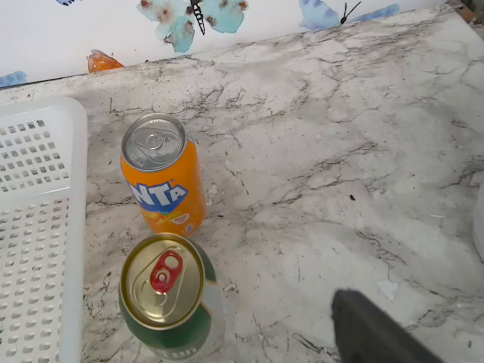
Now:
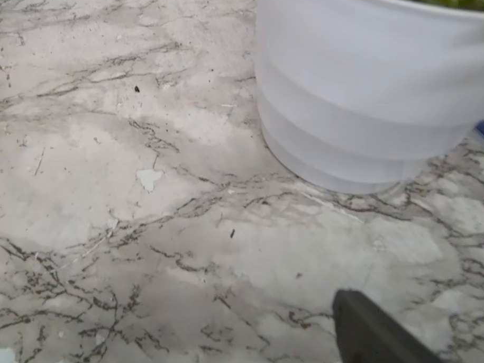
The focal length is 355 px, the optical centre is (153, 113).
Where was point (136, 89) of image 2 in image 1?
[351, 197]
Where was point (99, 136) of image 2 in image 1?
[336, 246]
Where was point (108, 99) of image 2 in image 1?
[330, 207]
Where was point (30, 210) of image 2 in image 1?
[307, 313]
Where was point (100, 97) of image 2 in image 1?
[324, 205]
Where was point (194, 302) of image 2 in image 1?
out of view
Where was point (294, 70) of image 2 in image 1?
out of view
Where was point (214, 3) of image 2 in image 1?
[395, 90]
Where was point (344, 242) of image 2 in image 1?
out of view
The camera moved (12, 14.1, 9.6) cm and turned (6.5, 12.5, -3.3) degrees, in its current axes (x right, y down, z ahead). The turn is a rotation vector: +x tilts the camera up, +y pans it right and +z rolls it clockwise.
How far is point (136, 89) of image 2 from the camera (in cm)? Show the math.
In image 1: (351, 197)
Lens distortion: small, but non-square pixels can throw off triangulation
Depth by eye ~ 26.6 cm
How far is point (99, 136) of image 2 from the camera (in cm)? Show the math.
In image 1: (336, 246)
Lens distortion: small, but non-square pixels can throw off triangulation
Depth by eye ~ 23.3 cm
